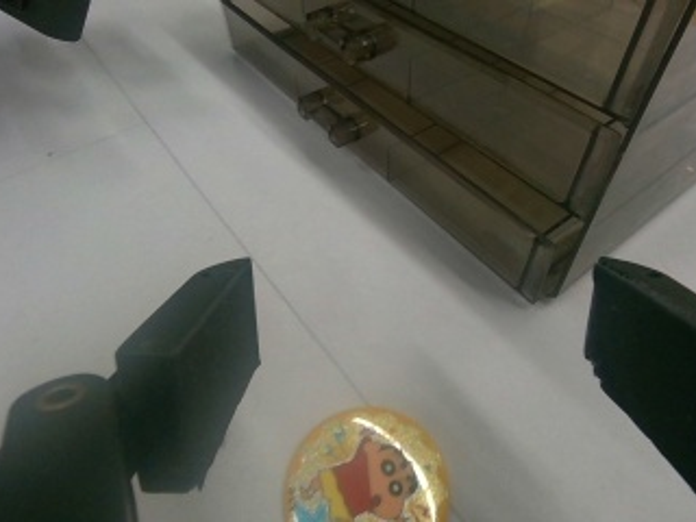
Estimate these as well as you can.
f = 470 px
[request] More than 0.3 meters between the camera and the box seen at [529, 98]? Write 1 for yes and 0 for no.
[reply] 0
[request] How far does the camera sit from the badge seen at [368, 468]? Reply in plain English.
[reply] That's 0.125 meters.
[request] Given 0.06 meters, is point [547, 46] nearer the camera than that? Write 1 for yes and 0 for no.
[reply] 0
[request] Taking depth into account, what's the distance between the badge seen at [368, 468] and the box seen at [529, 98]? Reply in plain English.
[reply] It comes to 0.110 meters.
